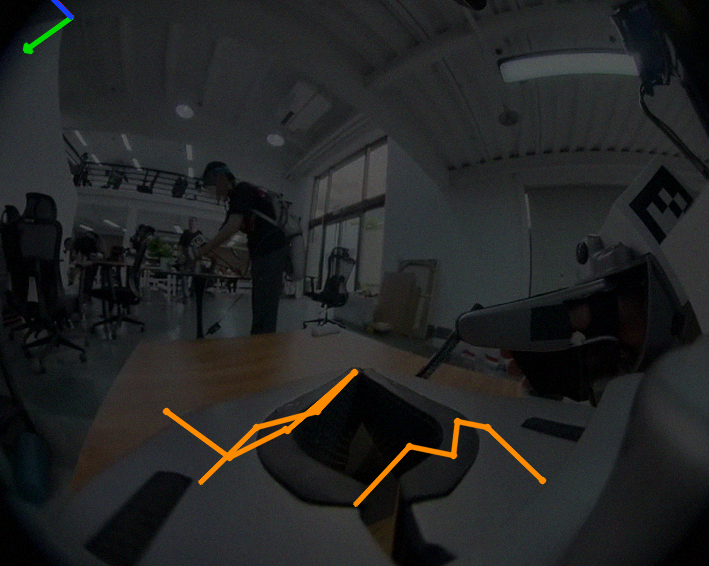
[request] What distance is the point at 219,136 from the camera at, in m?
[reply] 3.79 m.
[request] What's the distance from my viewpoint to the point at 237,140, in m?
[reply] 4.16 m.
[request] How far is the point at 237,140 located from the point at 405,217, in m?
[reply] 5.64 m.
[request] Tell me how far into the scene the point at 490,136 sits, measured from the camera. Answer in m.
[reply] 1.51 m.
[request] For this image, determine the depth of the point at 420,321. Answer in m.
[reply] 2.55 m.
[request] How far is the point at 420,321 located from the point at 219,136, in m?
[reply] 7.09 m.
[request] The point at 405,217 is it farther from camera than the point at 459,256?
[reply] Yes.
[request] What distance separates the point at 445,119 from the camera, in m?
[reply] 1.46 m.
